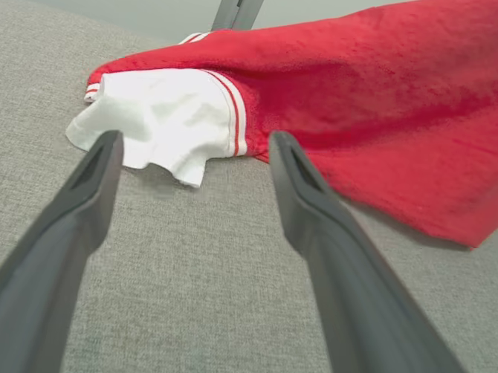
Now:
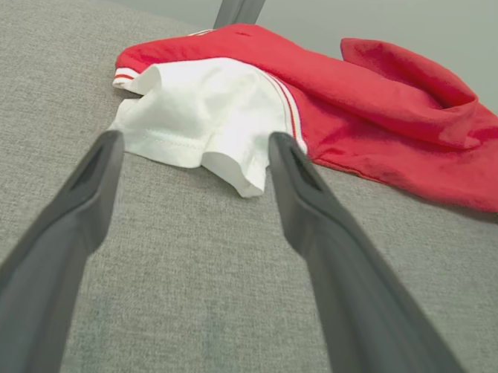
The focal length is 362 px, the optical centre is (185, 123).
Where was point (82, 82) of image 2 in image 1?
[86, 93]
